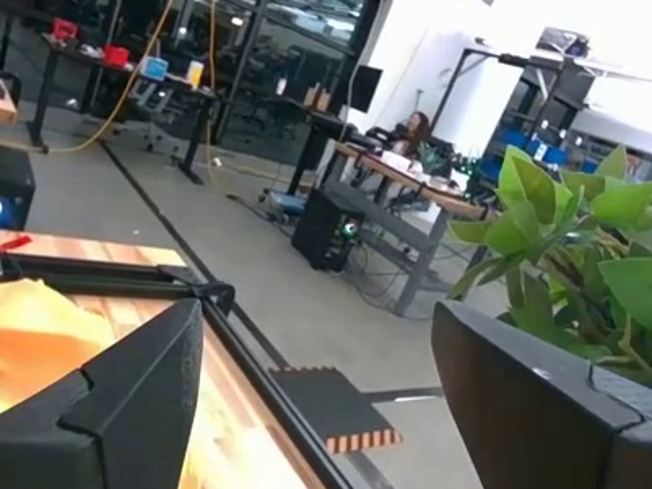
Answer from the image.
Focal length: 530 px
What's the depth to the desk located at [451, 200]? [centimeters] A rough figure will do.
347
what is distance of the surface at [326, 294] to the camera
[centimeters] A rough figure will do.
358
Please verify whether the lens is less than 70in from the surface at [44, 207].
Nope
